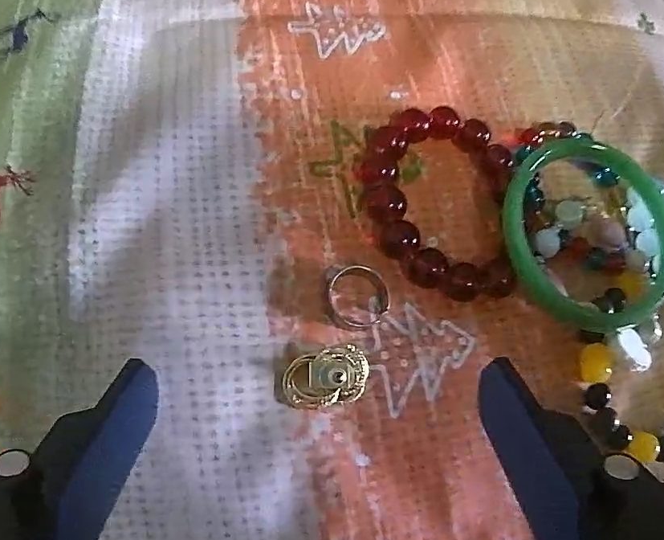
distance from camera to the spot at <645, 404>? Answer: I'd say 6 inches.
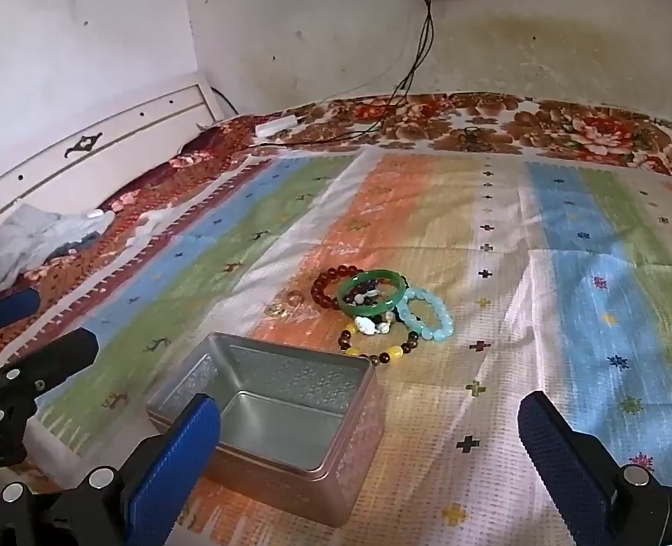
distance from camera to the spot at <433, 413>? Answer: I'd say 10 inches.
